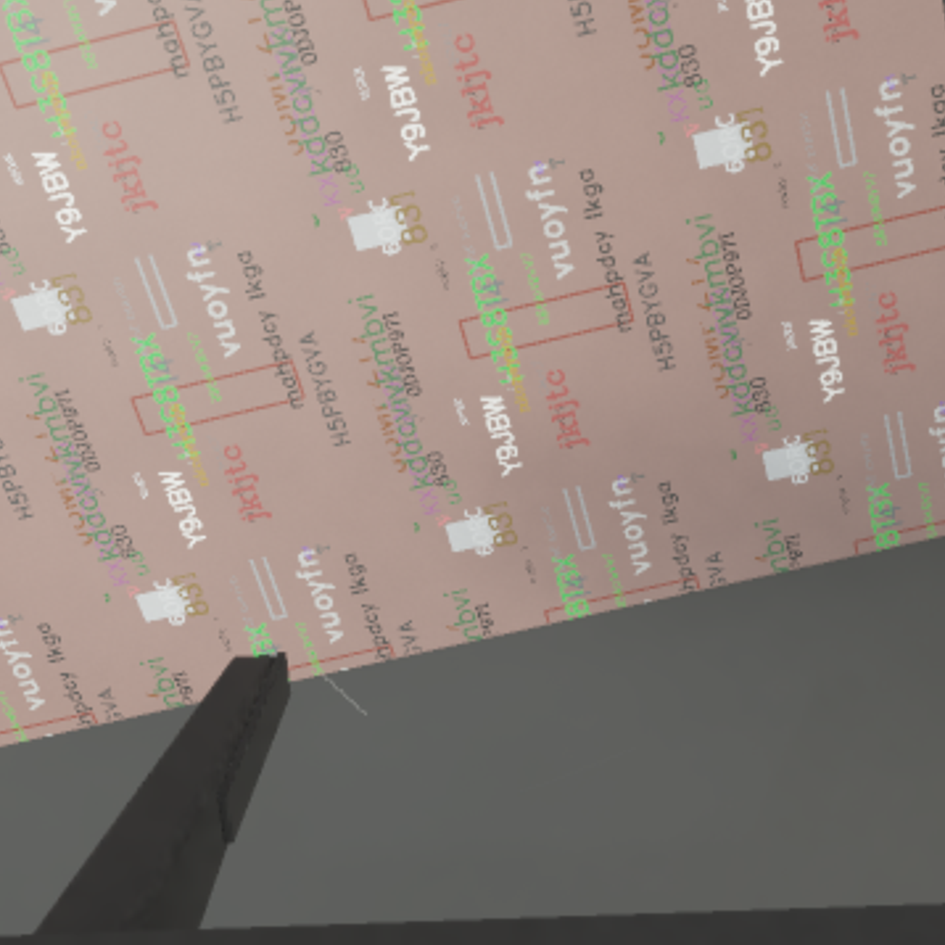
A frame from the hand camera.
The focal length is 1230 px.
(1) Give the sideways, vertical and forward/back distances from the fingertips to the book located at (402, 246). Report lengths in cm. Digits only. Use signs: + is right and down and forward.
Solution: -4.4, -4.8, +5.4
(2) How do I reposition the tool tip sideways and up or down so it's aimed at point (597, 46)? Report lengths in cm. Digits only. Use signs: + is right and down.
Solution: -1.0, -8.1
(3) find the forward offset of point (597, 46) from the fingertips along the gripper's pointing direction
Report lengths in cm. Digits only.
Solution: 5.3
